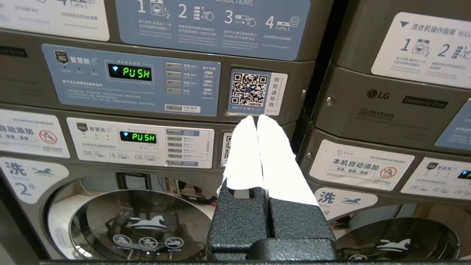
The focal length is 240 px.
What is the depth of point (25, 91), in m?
0.418
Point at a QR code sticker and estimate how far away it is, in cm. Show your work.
Position in the image: (249, 89)
Edge pixels: (229, 90), (282, 96)
Span in the image = √((282 − 229)² + (96 − 90)²) = 53 px
Real span ≈ 9.9 cm
Depth = focal length × real span ÷ span in the image = 240 × 9.9 ÷ 53 = 44.8 cm
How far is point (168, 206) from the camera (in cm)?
62.6
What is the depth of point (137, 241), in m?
0.703
